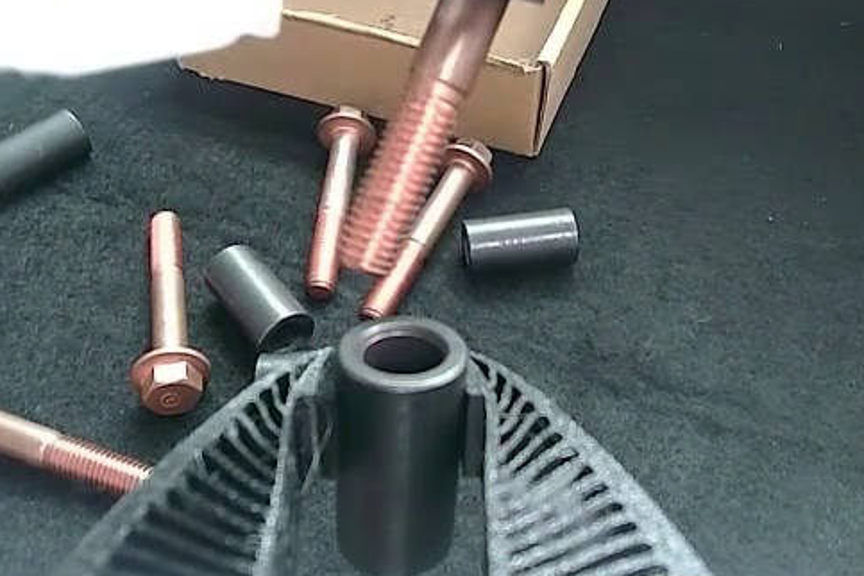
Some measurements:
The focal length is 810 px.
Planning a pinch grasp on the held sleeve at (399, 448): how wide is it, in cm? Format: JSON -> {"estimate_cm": 1.9}
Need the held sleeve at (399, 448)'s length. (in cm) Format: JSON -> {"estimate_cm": 4.2}
